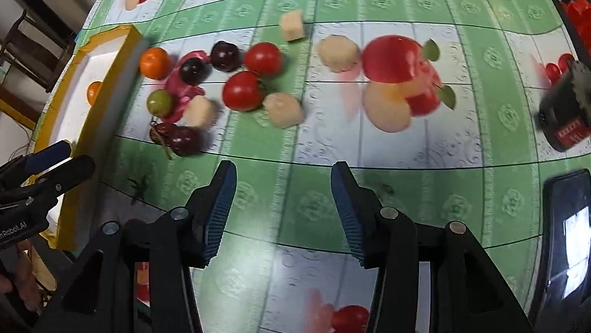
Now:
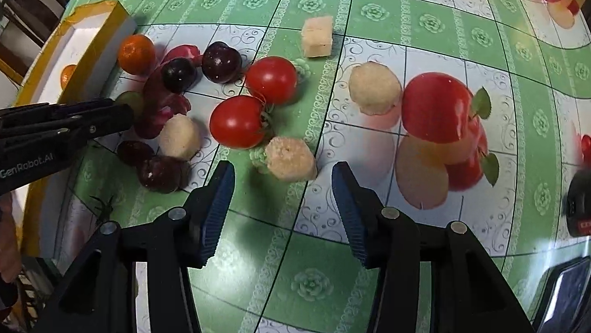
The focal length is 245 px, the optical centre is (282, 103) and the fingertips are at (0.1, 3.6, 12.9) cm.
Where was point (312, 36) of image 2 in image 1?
[287, 25]
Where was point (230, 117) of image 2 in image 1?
[236, 87]
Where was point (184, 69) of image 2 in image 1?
[197, 65]
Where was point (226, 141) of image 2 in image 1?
[235, 106]
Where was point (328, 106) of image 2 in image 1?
[307, 72]
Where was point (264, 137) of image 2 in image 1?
[262, 97]
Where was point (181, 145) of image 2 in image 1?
[201, 116]
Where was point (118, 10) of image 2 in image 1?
[133, 32]
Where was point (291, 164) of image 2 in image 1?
[284, 110]
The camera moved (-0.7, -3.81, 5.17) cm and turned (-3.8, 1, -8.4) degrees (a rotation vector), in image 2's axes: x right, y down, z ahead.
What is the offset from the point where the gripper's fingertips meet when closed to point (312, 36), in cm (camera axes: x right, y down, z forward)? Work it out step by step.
In image 1: (287, 25)
Lens distortion: small
Without the rotation = (287, 25) rotated by (3.8, -1, 8.4) degrees = (296, 8)
Shift in y = 8 - 36 = -28 px
Pixels from centre = 8 - 103 = -95 px
Depth = (focal length * move down - pixels from centre * move ahead) / shift = (245 * (-3.81) - (-95) * 5.17) / (-28) = (-933.45 - (-491.15)) / (-28) = -442.3 / (-28) = 15.8 cm
Right of the camera ≈ 2.0 cm
Down from the camera ≈ -4.5 cm
Offset = (right, down, depth) - fingertips = (2.0, -4.5, 15.8) - (0.1, 3.6, 12.9) = (1.9, -8.1, 2.9) cm
Would the fingertips close on that exact spot? no
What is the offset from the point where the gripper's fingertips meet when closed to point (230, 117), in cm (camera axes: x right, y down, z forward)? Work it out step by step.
In image 1: (236, 87)
Lens distortion: small
Without the rotation = (236, 87) rotated by (3.8, -1, 8.4) degrees = (235, 64)
Shift in y = 64 - 117 = -53 px
Pixels from centre = 64 - 103 = -39 px
Depth = (focal length * move down - pixels from centre * move ahead) / shift = (245 * (-3.81) - (-39) * 5.17) / (-53) = (-933.45 - (-201.63)) / (-53) = -731.82 / (-53) = 13.8 cm
Right of the camera = (x - centre x) * depth / focal length = (230 - 282) * 13.8 / 245 = -2.9 cm
Down from the camera = (y - centre y) * depth / focal length = (117 - 103) * 13.8 / 245 = 0.8 cm
Offset = (right, down, depth) - fingertips = (-2.9, 0.8, 13.8) - (0.1, 3.6, 12.9) = (-3.0, -2.8, 0.9) cm
Would the fingertips close on that exact spot? no
